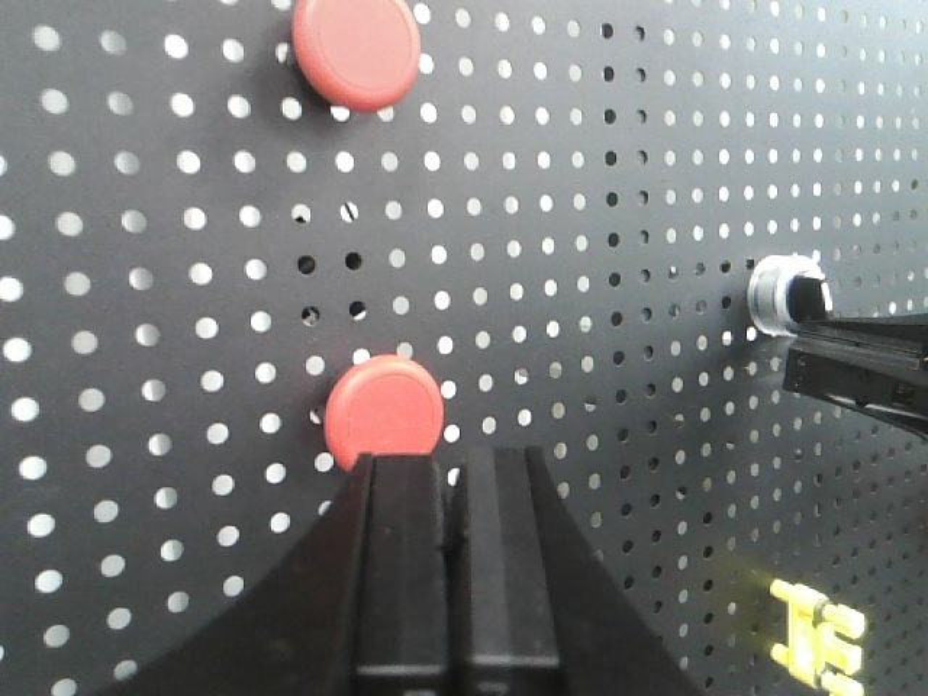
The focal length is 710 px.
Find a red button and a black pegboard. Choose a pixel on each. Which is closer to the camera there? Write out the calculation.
Red button: at (358, 47), depth ≈ 20.5 cm
Black pegboard: at (545, 228), depth ≈ 27.2 cm
Depths: 20.5 < 27.2
Closer to the camera: red button
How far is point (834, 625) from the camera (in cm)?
31.5
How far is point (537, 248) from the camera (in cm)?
27.1
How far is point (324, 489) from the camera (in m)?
0.236
